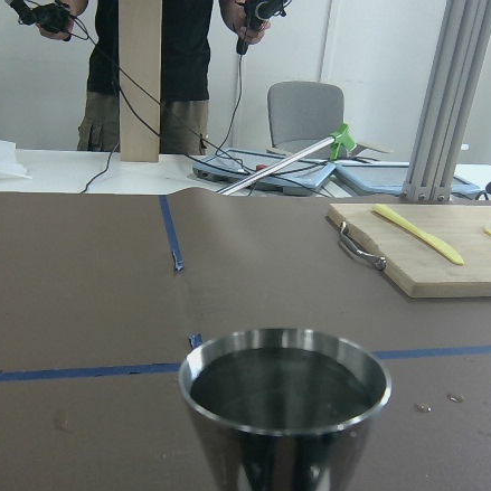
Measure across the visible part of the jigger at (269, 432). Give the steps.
True span ≈ 5.5 cm
Opposite edges: (197, 432), (366, 432)
Apparent span = 366 − 197 = 169 px
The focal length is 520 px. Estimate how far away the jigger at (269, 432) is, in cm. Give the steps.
Distance = focal length × true span ÷ apparent span = 520 × 5.5 ÷ 169 = 16.9 cm
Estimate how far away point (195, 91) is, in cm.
159.5
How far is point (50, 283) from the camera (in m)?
0.47
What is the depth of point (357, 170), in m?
1.26
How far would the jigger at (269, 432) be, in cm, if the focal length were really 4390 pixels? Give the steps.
Distance = focal length × true span ÷ apparent span = 4390 × 5.5 ÷ 169 = 142.9 cm
